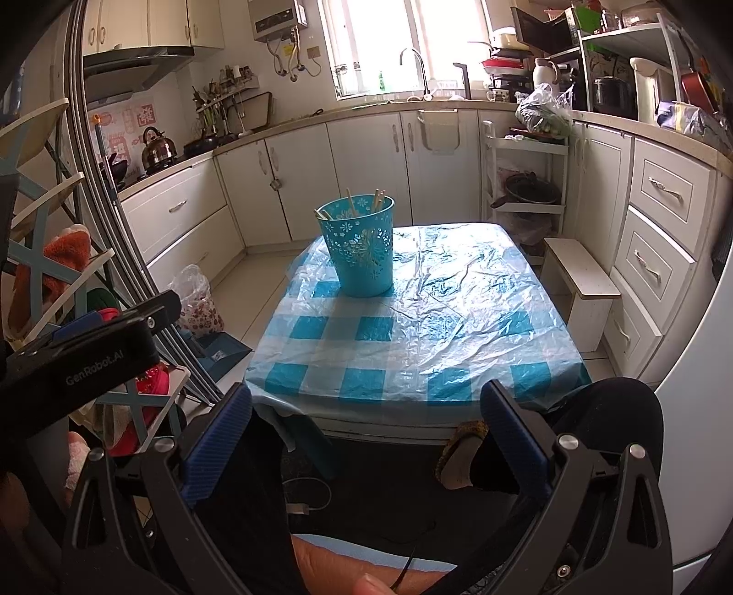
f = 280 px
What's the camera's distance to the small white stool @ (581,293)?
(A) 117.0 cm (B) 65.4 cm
(B) 65.4 cm
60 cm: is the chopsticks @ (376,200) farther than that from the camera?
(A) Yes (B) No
(B) No
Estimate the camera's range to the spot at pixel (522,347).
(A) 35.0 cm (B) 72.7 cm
(A) 35.0 cm
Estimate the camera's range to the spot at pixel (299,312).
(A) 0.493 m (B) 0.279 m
(A) 0.493 m
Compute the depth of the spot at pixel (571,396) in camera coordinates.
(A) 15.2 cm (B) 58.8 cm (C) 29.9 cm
(C) 29.9 cm
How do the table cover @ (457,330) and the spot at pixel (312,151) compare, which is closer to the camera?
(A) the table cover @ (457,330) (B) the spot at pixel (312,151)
(A) the table cover @ (457,330)
